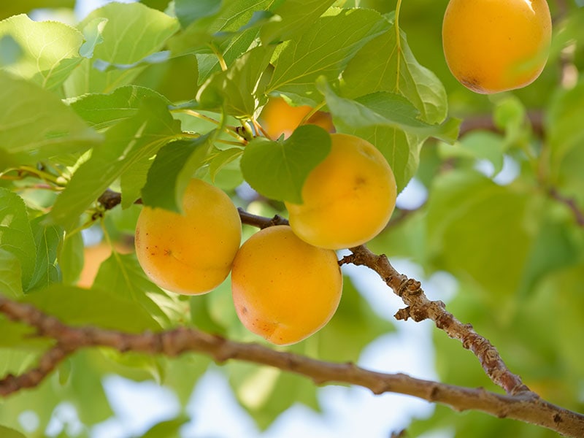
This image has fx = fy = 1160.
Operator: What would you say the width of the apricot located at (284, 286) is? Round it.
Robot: ~5 centimeters.
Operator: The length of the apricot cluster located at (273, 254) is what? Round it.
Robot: ~10 centimeters.
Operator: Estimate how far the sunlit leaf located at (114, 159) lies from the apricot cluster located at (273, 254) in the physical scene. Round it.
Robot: ~8 centimeters.
